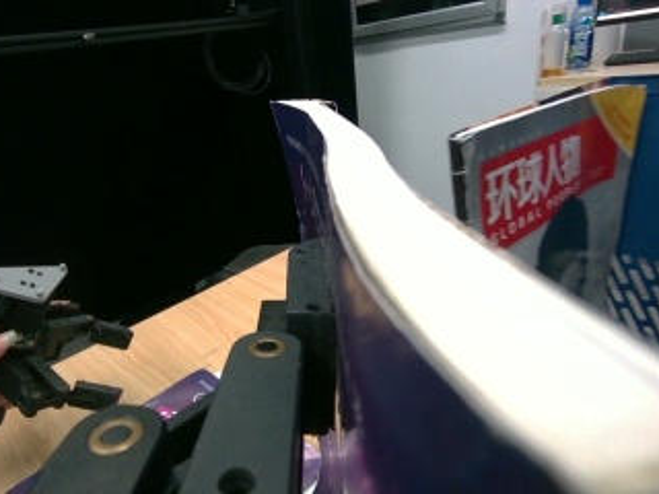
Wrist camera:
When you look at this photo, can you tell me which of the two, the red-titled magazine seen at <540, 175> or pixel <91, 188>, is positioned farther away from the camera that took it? pixel <91, 188>
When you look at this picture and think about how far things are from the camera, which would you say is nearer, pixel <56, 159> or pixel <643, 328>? pixel <643, 328>
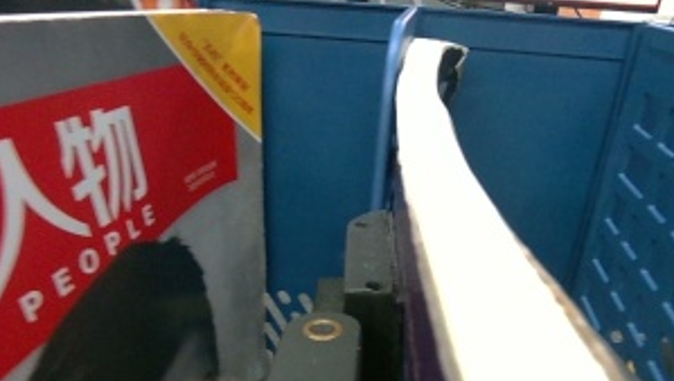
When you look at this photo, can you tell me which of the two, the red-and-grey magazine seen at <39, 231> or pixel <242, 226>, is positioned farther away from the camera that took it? pixel <242, 226>
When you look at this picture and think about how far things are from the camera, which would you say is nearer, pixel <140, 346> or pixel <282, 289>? pixel <140, 346>
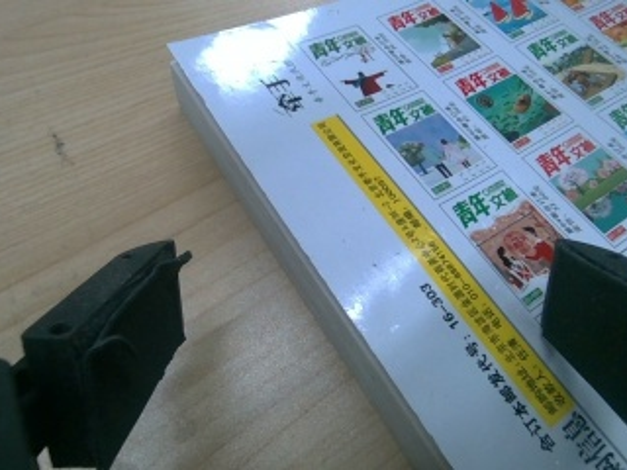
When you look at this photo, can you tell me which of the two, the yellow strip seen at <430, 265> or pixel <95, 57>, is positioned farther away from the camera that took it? pixel <95, 57>
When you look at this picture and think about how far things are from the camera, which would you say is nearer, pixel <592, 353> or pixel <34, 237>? pixel <592, 353>
